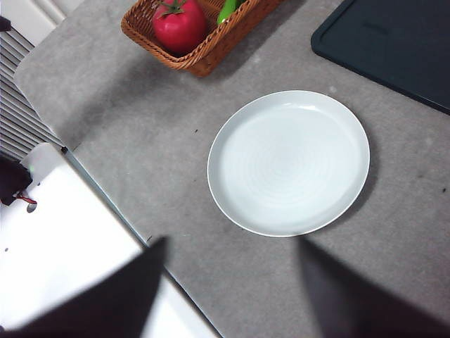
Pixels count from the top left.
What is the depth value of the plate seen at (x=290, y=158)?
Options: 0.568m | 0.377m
0.377m
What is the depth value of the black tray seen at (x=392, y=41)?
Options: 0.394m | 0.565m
0.394m
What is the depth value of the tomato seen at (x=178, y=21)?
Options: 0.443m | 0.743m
0.443m
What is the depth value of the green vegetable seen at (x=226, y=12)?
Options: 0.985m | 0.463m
0.463m
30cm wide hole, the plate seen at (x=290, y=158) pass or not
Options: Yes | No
Yes
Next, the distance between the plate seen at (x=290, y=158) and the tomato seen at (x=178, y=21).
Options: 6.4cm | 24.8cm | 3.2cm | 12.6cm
24.8cm
